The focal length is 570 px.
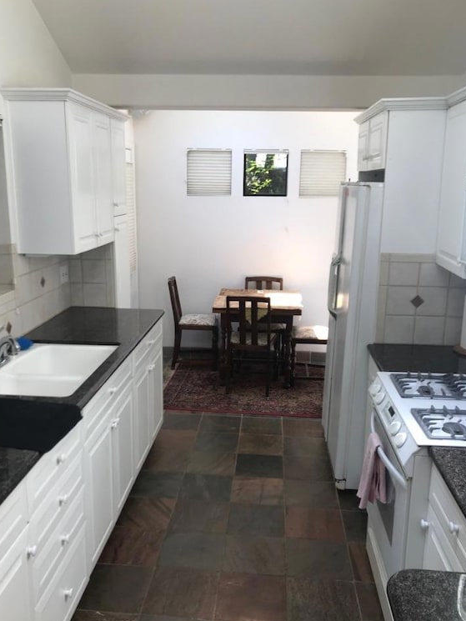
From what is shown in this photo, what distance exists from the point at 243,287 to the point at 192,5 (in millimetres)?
3140

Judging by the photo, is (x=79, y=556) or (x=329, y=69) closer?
(x=79, y=556)

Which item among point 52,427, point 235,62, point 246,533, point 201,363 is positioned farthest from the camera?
point 201,363

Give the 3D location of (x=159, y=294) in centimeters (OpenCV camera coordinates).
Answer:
(-78, -17, 614)

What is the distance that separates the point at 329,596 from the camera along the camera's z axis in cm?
254

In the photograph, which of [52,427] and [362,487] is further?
[362,487]

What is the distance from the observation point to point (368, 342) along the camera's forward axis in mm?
3232

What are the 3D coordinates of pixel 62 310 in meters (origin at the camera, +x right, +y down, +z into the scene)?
(-1.14, 0.00, 3.81)

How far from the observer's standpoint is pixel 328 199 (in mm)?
5840

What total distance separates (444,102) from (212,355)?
11.0ft

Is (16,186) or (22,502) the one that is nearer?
(22,502)

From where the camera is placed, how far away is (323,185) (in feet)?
19.1

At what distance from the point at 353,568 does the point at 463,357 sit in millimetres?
1243

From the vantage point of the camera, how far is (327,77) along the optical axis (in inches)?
151

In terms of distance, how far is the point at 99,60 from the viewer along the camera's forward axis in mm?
3749

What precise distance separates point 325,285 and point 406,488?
4.01m

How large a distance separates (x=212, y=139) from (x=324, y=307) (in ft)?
6.74

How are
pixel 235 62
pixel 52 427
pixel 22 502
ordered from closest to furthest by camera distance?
pixel 22 502, pixel 52 427, pixel 235 62

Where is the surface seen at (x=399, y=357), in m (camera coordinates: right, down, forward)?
(0.88, 0.25, 3.02)

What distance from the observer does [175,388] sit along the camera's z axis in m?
5.11

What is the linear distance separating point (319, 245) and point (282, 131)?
119 cm

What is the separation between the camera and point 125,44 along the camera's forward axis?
3.60 meters

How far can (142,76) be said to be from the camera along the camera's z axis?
388 cm
